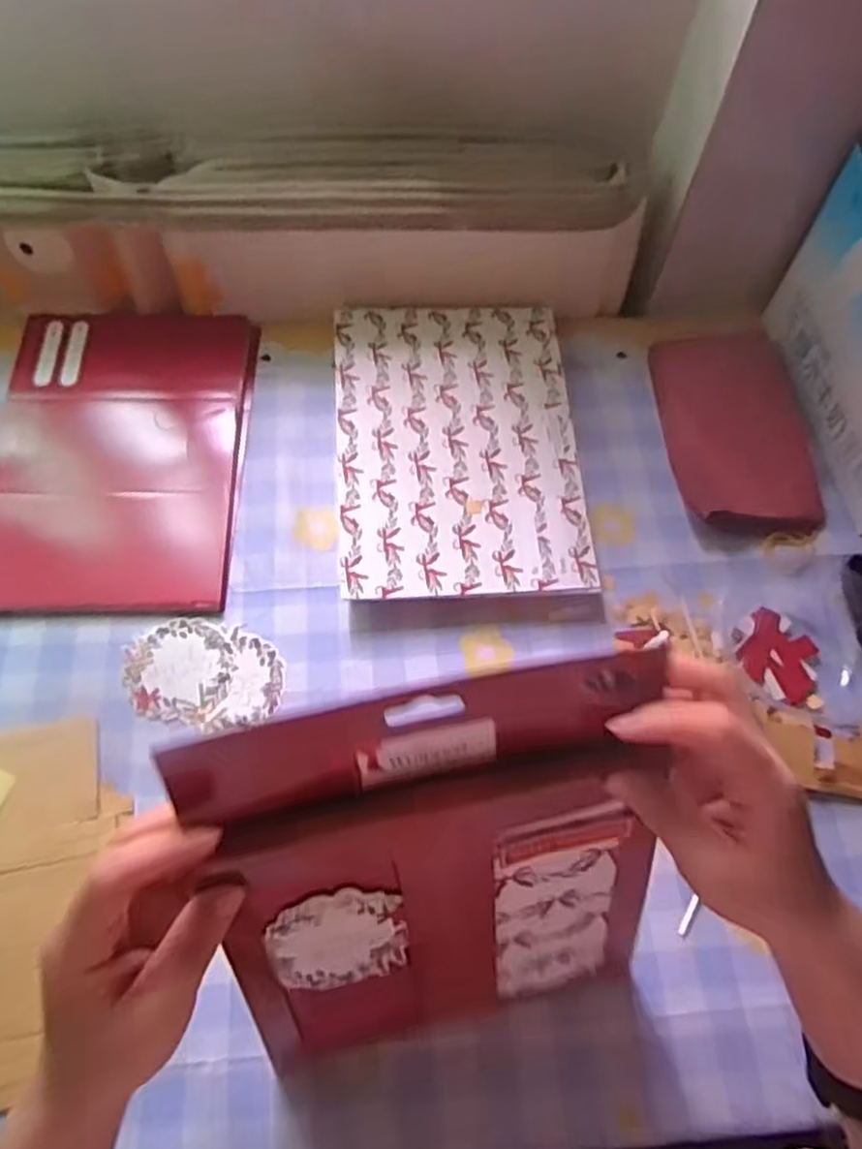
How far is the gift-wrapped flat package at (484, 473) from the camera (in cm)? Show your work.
Edges: (462, 307), (462, 598)
True size ≈ 22.2 cm
Size in pixels = 598 - 307 = 291 px
Focal length ≈ 770 px
Depth = focal length · true size / size in pixels = 770 · 22.2 / 291 = 58.7 cm
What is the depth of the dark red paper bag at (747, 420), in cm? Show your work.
Edges: (714, 335), (756, 534)
True size ≈ 16.2 cm
Size in pixels = √((756 - 714)² + (534 - 335)²) = 203 px
Depth = focal length · true size / size in pixels = 770 · 16.2 / 203 = 61.4 cm
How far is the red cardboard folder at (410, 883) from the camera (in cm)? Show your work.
Edges: (163, 787), (667, 650)
True size ≈ 23.1 cm
Size in pixels = √((667 - 163)² + (787 - 650)²) = 522 px
Depth = focal length · true size / size in pixels = 770 · 23.1 / 522 = 34.1 cm
